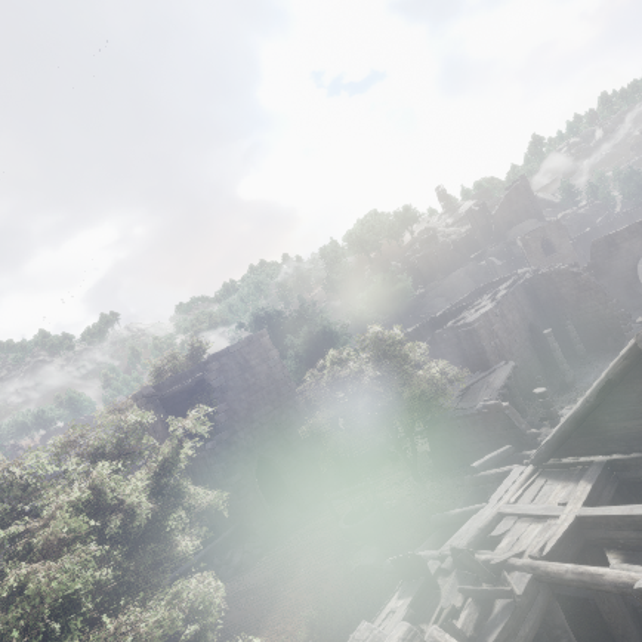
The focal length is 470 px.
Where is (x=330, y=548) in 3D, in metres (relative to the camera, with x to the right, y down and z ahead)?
(0.44, 9.43, 19.11)

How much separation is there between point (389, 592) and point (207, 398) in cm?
1674

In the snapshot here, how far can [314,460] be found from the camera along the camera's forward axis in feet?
86.2

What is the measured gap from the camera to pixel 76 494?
1145 cm

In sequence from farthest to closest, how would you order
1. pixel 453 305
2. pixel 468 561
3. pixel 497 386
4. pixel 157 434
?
pixel 453 305 > pixel 157 434 > pixel 497 386 > pixel 468 561

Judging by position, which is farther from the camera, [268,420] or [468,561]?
[268,420]

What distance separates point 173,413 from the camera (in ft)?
92.7

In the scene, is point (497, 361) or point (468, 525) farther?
point (497, 361)

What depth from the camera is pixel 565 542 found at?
10.1 m

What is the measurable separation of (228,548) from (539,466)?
16.0 m

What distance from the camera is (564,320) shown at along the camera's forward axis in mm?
35177

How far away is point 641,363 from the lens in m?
10.9

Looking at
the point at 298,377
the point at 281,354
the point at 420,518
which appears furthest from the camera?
the point at 281,354

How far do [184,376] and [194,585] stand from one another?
2098cm

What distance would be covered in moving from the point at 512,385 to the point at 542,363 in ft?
40.6

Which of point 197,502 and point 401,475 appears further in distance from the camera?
point 401,475

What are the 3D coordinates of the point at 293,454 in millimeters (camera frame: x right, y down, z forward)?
(-1420, 7383, 25635)

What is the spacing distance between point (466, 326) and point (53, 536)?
990 inches

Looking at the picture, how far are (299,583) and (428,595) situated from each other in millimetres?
8272

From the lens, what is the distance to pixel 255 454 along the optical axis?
24324 millimetres

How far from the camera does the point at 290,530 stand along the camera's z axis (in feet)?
78.3

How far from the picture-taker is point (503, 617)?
845 cm

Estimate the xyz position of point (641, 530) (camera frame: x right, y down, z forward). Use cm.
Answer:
(689, 452, 943)
